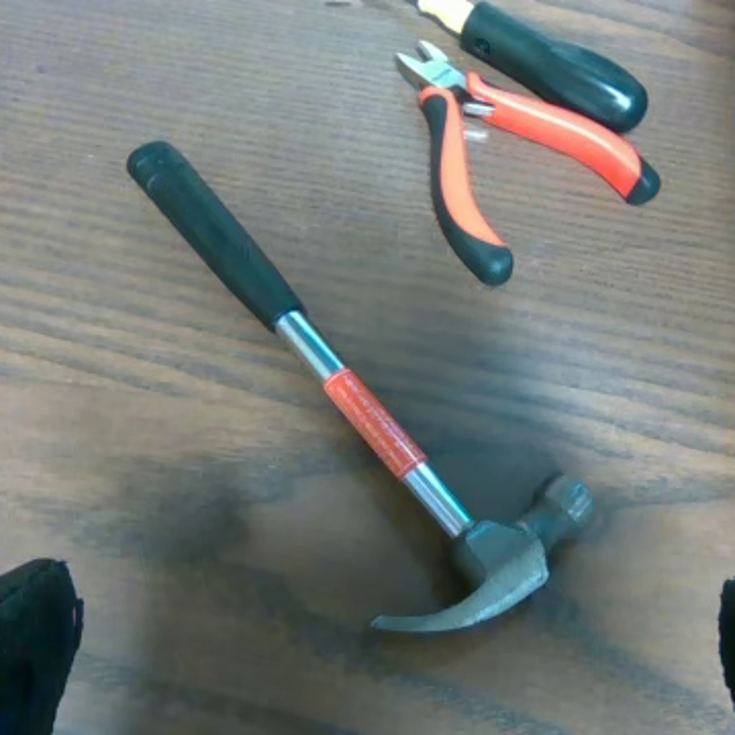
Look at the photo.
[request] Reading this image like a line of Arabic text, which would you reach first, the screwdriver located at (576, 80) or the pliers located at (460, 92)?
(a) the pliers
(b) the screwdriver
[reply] b
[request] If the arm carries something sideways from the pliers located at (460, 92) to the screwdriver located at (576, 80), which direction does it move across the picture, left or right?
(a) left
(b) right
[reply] b
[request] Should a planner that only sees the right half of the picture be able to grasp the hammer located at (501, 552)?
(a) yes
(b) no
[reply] a
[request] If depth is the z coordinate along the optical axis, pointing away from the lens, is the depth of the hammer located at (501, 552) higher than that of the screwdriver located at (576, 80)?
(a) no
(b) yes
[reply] a
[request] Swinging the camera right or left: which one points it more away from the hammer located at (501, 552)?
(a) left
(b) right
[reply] a
